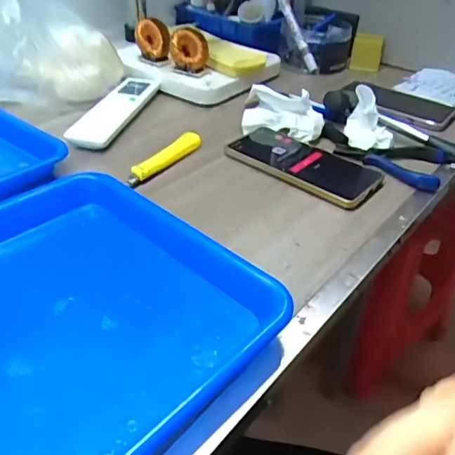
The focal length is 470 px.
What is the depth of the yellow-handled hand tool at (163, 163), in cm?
50.5
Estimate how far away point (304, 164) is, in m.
0.511
